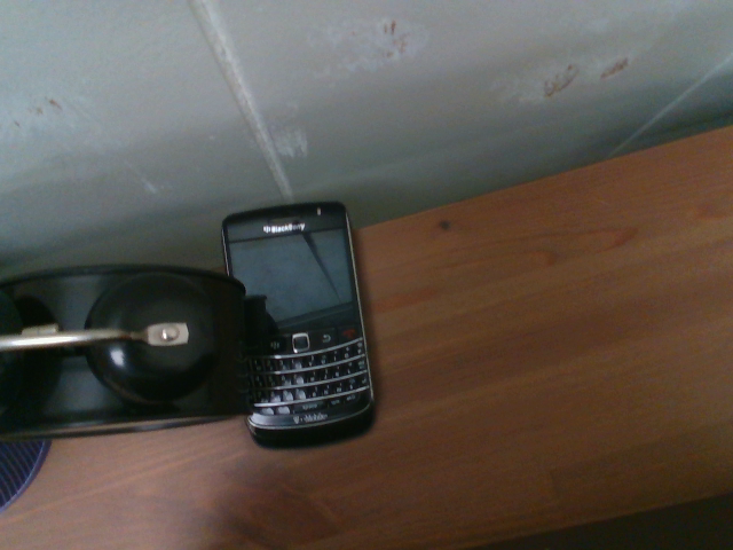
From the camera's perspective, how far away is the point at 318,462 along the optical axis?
310 mm

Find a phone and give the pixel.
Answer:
(298, 321)
